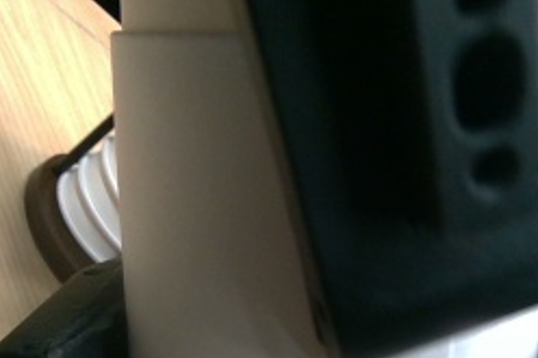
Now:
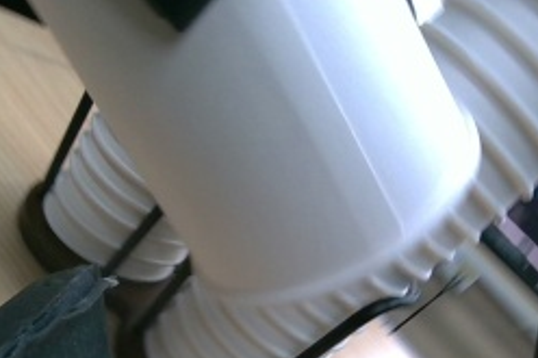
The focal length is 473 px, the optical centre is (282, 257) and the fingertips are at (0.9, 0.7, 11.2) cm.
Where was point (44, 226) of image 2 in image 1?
[52, 203]
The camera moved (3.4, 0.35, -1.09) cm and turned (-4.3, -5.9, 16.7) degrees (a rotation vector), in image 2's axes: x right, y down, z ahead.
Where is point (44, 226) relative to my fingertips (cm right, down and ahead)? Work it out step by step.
Same point in image 1: (52, 203)
Lens distortion: small
Corrected for the turn = (52, 203) rotated by (4.3, 5.9, -16.7) degrees = (97, 230)
Disparity in x = 97 - 44 = 53 px
Pixels from centre = 97 - 282 = -185 px
Depth = (focal length · move right - pixels from centre · move ahead) / disparity = (473 · 3.4 - (-185) · (-1.09)) / 53 = (1608.2 - 201.65) / 53 = 1406.55 / 53 = 26.5 cm
Right of the camera = (x - centre x) · depth / focal length = (44 - 282) · 26.5 / 473 = -13.3 cm
Down from the camera = (y - centre y) · depth / focal length = (226 - 257) · 26.5 / 473 = -1.7 cm
Offset = (right, down, depth) - fingertips = (-13.3, -1.7, 26.5) - (0.9, 0.7, 11.2) = (-14.2, -2.4, 15.3) cm
Is that point where the fingertips would close? no
